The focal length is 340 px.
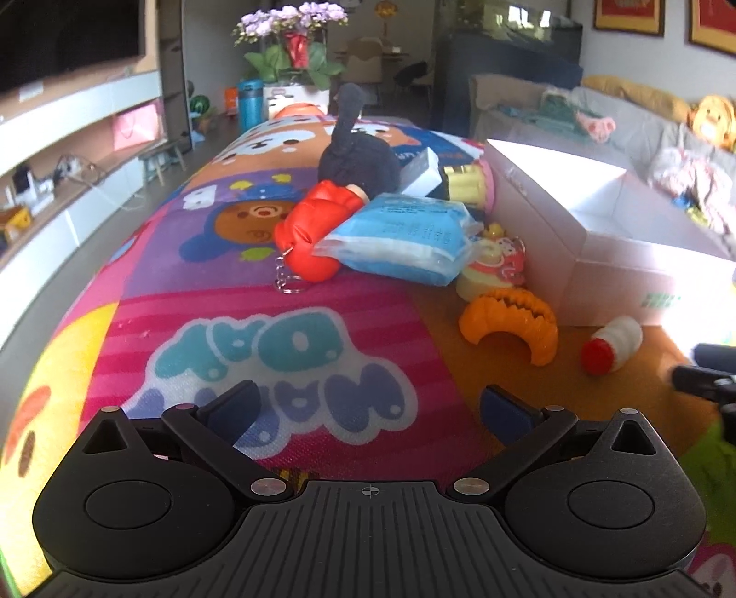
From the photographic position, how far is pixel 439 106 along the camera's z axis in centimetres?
196.6

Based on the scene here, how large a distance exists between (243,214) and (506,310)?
23.2 centimetres

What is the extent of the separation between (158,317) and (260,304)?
0.066 metres

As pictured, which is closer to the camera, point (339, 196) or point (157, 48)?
point (339, 196)

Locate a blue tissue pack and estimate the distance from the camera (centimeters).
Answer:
(400,239), 17.7 centimeters

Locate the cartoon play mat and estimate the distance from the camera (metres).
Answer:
[285,349], 0.176 metres

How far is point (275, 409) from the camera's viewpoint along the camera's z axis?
0.147 m

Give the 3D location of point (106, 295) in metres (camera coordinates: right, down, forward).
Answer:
(-0.192, -0.007, 0.199)

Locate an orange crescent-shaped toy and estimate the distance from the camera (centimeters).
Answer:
(510, 322), 16.9 centimeters

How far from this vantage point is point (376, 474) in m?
0.127

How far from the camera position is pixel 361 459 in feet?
0.433

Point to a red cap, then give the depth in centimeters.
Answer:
(612, 345), 15.5 centimeters

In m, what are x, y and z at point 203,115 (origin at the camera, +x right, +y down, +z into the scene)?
(-1.427, -1.638, 2.391)

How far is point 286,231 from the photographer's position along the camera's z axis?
0.198 m

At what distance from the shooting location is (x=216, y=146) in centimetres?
232.3

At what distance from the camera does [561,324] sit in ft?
0.633

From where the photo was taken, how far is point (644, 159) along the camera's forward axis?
3.584 feet

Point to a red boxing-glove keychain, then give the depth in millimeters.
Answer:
[313, 234], 194 millimeters

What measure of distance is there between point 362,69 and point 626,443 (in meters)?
3.921

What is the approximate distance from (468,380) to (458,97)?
2.168 metres

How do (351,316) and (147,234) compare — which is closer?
(351,316)

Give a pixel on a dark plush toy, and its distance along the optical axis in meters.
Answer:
(359, 156), 0.264 meters

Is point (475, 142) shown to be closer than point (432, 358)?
No
